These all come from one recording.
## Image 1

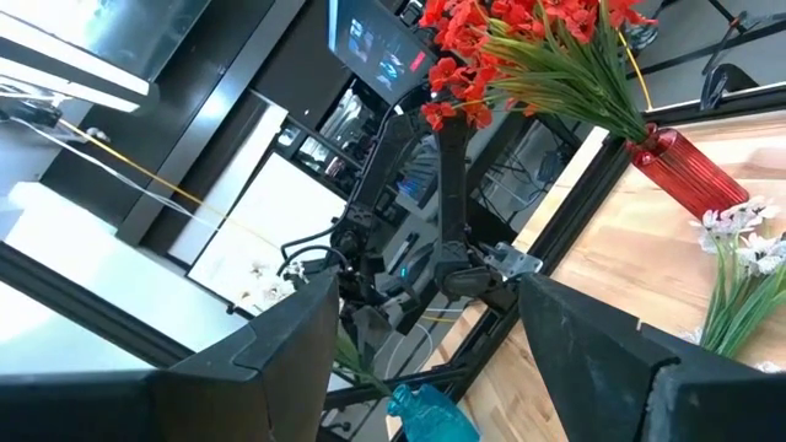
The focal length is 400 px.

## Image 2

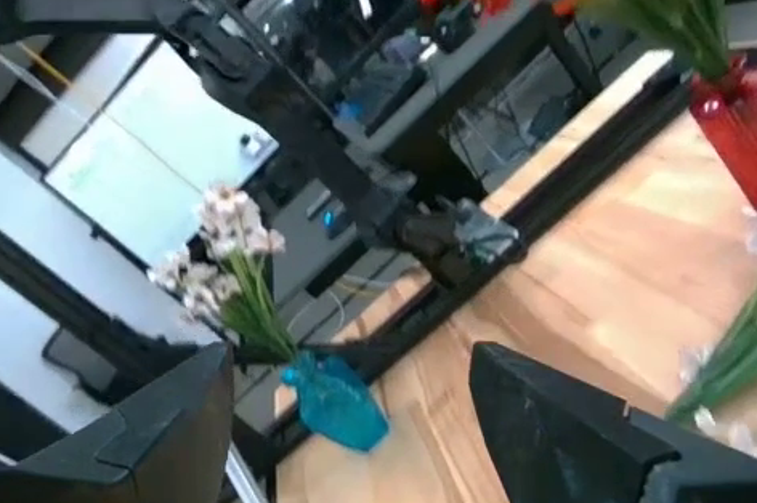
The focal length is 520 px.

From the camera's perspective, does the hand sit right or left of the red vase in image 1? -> left
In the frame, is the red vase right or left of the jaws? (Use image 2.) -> right
